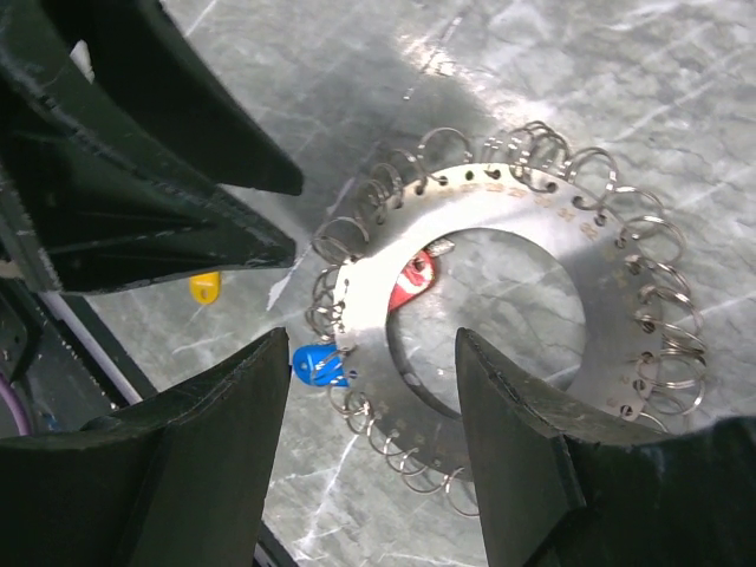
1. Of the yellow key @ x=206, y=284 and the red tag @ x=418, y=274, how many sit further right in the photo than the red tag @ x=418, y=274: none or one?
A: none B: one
A
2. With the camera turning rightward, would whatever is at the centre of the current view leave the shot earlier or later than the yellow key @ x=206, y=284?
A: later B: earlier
A
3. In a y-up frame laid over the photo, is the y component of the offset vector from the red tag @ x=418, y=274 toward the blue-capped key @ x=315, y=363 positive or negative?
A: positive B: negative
B
